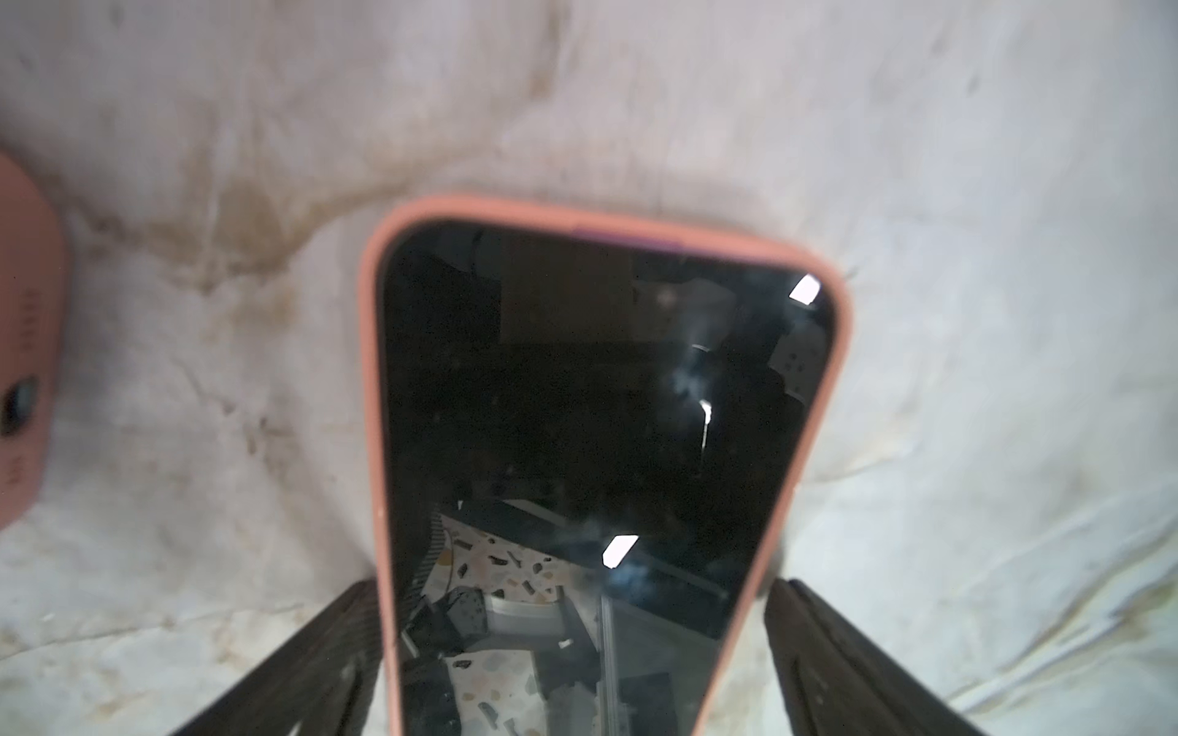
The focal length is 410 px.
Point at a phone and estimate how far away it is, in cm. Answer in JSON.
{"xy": [603, 361], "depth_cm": 7.4}
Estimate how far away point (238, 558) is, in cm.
9.0
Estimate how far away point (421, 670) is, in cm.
9.8
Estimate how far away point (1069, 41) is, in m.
0.062
